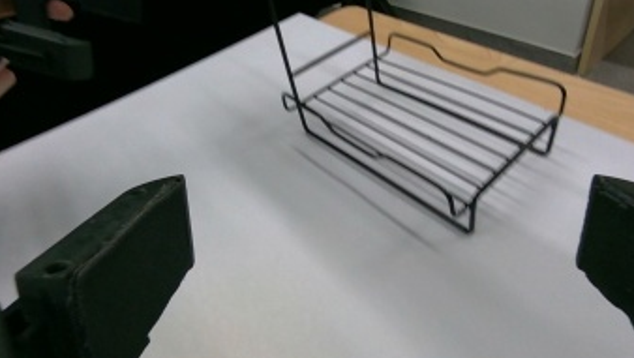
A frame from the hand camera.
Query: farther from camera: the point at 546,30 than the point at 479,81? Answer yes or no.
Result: Yes.
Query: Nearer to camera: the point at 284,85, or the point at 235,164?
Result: The point at 235,164.
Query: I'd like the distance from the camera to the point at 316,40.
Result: 55.8 cm.
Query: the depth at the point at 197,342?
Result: 27.8 cm.
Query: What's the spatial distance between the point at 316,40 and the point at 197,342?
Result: 41.7 cm.
